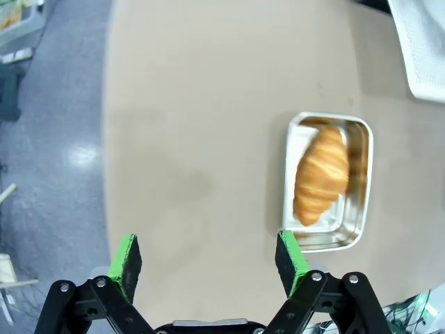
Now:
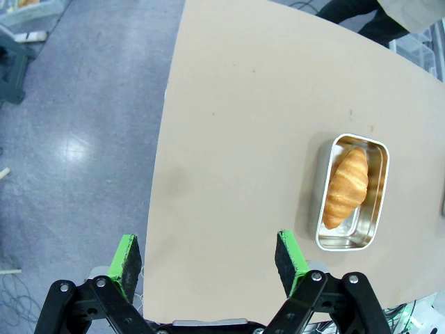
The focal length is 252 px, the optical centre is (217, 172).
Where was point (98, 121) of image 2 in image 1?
[92, 127]
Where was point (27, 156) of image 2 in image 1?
[30, 170]
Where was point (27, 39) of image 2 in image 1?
[14, 58]
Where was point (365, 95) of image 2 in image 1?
[338, 64]
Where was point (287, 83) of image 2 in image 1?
[236, 64]
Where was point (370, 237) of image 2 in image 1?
[356, 234]
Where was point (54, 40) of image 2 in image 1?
[40, 55]
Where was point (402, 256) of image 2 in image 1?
[406, 245]
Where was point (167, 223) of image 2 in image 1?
[126, 232]
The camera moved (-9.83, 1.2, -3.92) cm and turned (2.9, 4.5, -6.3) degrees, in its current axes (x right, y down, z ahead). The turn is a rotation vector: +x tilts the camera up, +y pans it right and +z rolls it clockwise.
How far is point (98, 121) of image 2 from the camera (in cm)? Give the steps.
In image 1: (92, 127)
Lens distortion: too large to triangulate
Depth ≈ 118.0 cm
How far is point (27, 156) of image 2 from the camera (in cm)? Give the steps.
In image 1: (30, 170)
Lens distortion: too large to triangulate
Depth ≈ 114.0 cm
